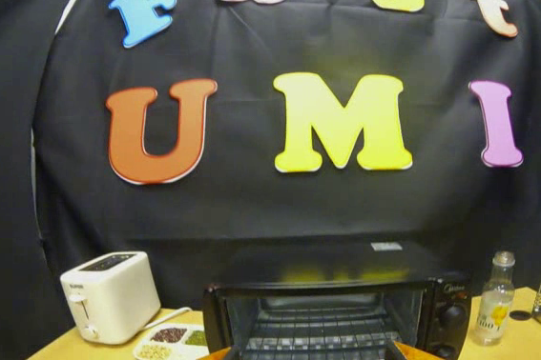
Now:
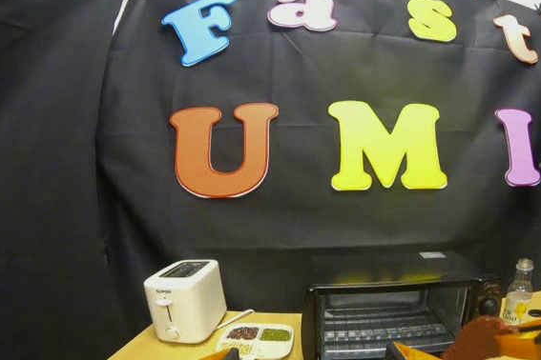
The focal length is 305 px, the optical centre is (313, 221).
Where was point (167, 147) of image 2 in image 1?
[102, 131]
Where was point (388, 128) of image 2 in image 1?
[342, 101]
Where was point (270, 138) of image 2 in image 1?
[207, 116]
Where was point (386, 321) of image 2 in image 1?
[334, 325]
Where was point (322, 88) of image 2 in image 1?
[267, 61]
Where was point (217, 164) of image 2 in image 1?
[150, 146]
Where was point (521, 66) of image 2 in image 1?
[499, 39]
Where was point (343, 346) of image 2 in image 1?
[274, 355]
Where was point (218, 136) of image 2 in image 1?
[152, 117]
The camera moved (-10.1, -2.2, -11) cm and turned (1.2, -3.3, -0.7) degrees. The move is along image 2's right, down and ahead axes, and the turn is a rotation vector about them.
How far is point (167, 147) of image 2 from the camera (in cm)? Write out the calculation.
In image 1: (102, 131)
Lens distortion: too large to triangulate
Estimated depth ≈ 80.4 cm
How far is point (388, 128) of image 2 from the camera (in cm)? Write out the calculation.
In image 1: (342, 101)
Lens distortion: too large to triangulate
Estimated depth ≈ 85.7 cm
